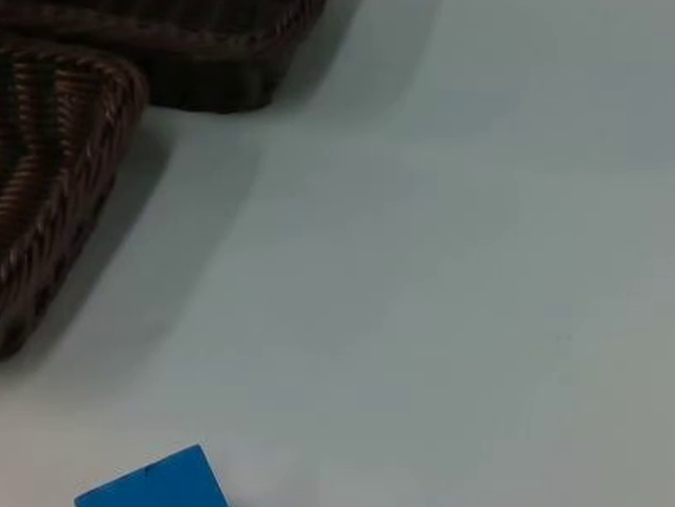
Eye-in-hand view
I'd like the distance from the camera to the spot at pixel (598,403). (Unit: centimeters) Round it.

Maybe 45 cm.

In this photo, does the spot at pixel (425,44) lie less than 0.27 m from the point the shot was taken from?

no

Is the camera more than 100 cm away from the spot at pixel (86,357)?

no

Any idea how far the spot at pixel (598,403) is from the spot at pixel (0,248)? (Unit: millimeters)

I'd say 300 mm.

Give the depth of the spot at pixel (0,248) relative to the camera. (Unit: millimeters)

The depth is 524 mm.

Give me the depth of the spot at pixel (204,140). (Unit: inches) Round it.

It's about 23 in away.

